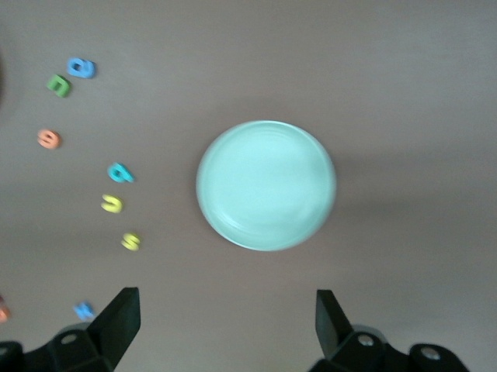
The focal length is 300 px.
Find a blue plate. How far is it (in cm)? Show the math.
Location: (266, 180)
Edge pixels: (196, 186), (335, 186)
Span in pixels = 335 - 196 = 139 px
Actual span ≈ 20.5 cm
Distance from the camera = focal length × actual span / span in pixels = 300 × 20.5 / 139 = 44.2 cm
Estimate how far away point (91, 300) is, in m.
0.52
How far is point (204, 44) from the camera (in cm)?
41.9
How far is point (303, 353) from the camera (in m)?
0.55
